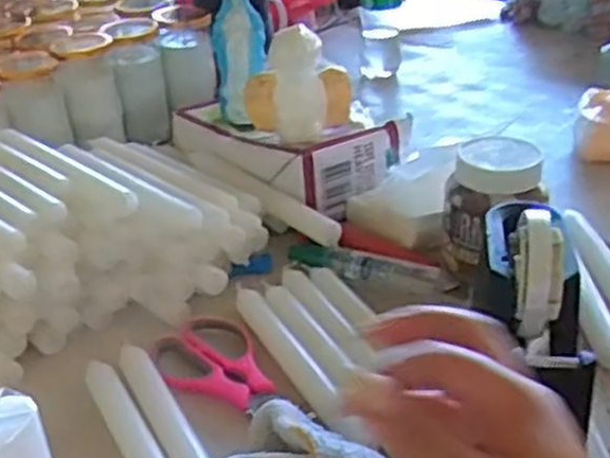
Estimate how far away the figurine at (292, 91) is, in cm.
77.7
